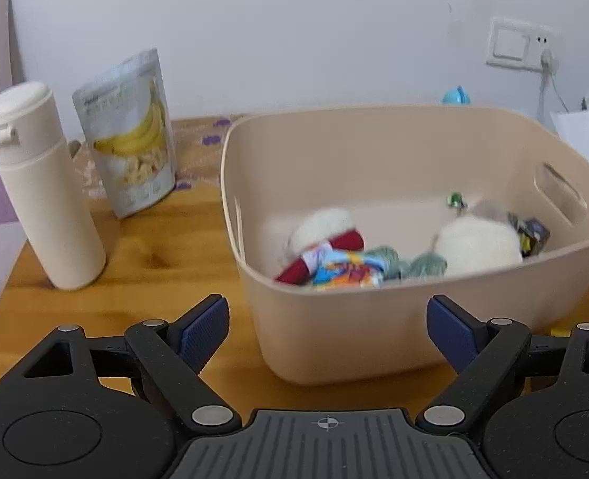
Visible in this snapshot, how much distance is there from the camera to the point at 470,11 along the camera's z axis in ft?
1.682

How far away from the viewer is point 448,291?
0.183 meters

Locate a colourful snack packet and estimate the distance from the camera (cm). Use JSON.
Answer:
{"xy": [346, 271], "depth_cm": 27.8}

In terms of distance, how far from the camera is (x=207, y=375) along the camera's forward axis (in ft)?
0.878

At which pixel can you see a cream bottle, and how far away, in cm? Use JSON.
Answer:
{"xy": [40, 189], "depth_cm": 25.3}

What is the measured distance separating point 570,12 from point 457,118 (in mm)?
499

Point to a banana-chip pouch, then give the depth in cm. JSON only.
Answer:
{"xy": [130, 131], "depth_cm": 36.6}

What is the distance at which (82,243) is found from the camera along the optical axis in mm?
307

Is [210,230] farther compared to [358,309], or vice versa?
[210,230]

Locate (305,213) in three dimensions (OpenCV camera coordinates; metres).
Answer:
(0.010, -0.026, 0.383)

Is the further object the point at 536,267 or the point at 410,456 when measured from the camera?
the point at 536,267

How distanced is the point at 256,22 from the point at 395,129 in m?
0.301

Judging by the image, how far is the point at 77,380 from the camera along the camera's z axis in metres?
0.069

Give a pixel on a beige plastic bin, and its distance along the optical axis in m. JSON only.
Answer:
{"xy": [414, 231], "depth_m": 0.375}

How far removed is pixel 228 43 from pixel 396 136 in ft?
1.041

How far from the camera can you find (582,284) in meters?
0.232

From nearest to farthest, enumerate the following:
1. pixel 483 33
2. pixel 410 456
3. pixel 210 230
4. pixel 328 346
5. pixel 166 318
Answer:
pixel 410 456 → pixel 328 346 → pixel 166 318 → pixel 210 230 → pixel 483 33

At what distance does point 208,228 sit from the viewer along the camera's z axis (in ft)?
1.278

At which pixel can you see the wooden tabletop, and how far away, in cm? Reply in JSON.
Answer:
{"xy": [146, 273], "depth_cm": 34.1}

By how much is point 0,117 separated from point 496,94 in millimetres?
736

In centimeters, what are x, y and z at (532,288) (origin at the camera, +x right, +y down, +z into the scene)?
(14.2, 3.2, 20.5)

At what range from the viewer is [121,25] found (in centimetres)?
46.9
